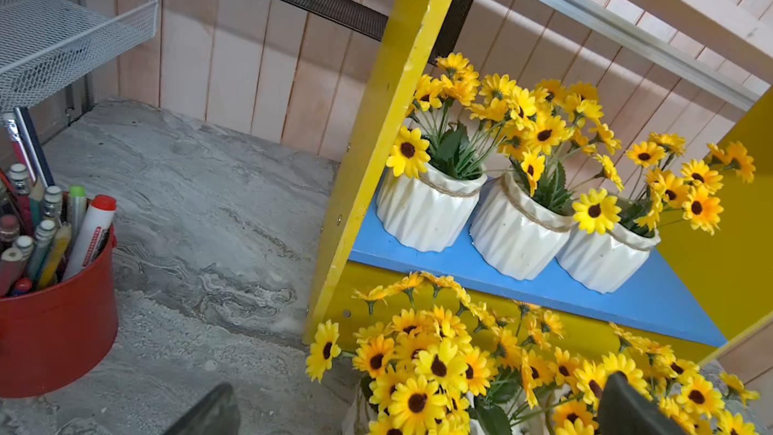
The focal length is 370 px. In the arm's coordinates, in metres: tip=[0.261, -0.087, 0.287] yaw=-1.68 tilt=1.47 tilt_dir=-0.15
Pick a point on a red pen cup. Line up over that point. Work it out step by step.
Red pen cup: pixel (25, 326)
Where the gripper would land: below the picture
Gap right in the picture ≈ -0.198 m
Gap up in the picture ≈ 0.099 m
Picture right, in the arm's axes = (cos(yaw), sin(yaw)) = (cos(-1.68), sin(-1.68)) = (-0.109, -0.994)
Picture up, in the arm's axes = (-sin(yaw), cos(yaw)) = (0.994, -0.109)
Move = gap right × picture right + gap up × picture up = -0.198 × (-0.109, -0.994) + 0.099 × (0.994, -0.109) = (0.120, 0.186) m
Goal = tip + move = (0.261, -0.087) + (0.120, 0.186) = (0.381, 0.099) m
Distance to move = √(0.120² + 0.186²) = 0.221 m
Lined up to begin with (within 0.02 m)? 0.221 ≥ 0.02, so no
